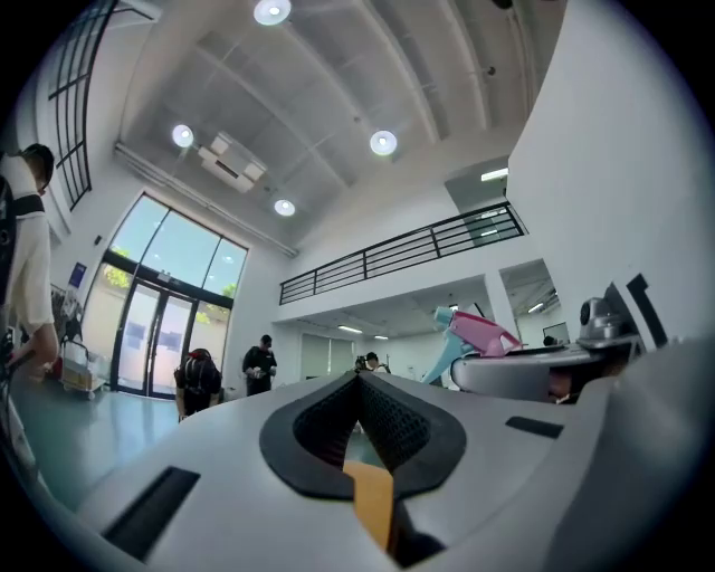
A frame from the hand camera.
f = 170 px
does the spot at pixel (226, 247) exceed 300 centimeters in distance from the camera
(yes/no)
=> Yes.
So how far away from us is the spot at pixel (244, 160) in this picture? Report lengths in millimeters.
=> 2589
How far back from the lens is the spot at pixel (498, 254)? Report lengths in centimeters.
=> 201.1
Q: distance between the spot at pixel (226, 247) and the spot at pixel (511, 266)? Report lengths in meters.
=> 6.017
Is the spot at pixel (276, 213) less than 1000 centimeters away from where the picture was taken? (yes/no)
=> Yes.
